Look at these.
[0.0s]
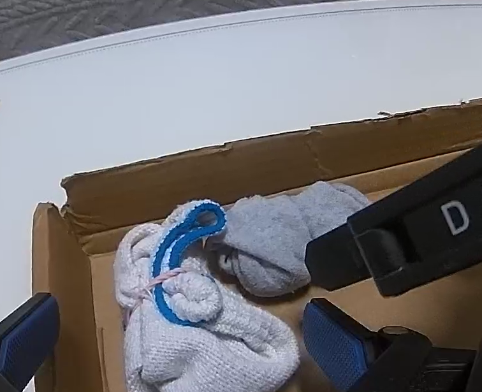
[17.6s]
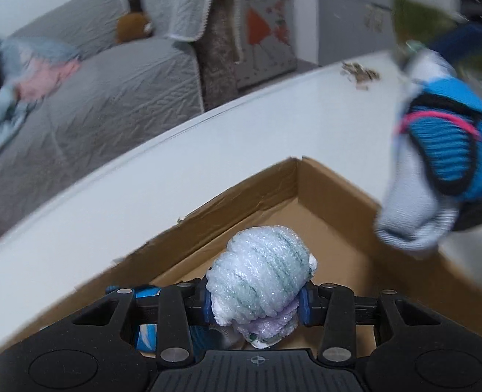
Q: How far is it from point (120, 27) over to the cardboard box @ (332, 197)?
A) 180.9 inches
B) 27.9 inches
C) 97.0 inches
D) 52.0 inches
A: D)
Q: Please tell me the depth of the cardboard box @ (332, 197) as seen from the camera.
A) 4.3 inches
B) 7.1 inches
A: B)
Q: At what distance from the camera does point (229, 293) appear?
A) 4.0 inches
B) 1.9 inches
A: A)
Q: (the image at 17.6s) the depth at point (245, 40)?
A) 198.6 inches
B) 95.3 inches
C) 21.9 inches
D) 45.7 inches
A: D)
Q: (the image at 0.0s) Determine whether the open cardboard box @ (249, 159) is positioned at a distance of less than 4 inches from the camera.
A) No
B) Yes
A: A)
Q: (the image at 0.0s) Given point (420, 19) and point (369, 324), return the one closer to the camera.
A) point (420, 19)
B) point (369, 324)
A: B)
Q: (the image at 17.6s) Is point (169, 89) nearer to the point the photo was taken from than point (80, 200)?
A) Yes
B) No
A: B)
